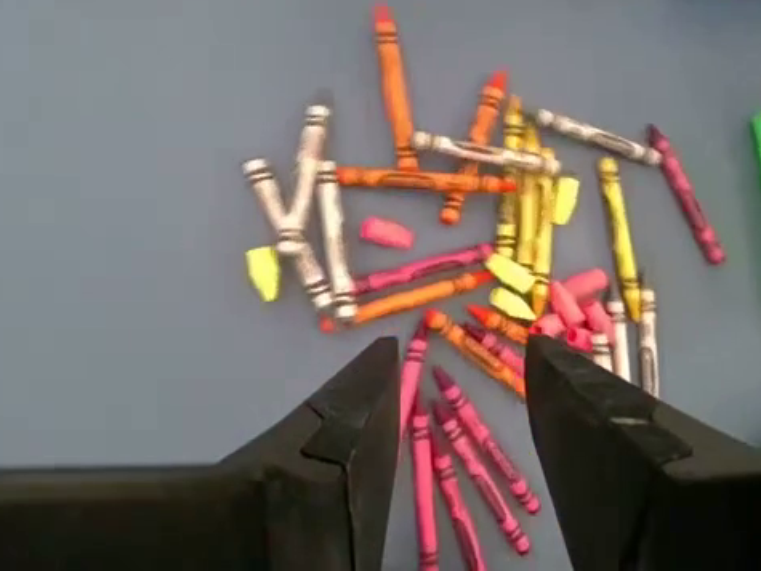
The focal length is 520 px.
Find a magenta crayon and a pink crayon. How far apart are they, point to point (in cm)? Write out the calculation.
Magenta crayon: pixel (450, 392), depth ≈ 26.1 cm
Pink crayon: pixel (672, 167), depth ≈ 30.2 cm
Difference in the image plane ≈ 18.0 cm
Depth difference = 30.2 - 26.1 = 4.1 cm
Straight-line distance = √(difference in the image plane² + depth difference²) = √(18.0² + 4.1²) = 18.5 cm
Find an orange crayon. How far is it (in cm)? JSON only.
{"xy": [494, 92], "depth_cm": 28.0}
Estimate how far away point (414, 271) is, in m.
0.262
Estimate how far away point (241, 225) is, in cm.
25.1
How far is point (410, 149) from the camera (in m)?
0.268
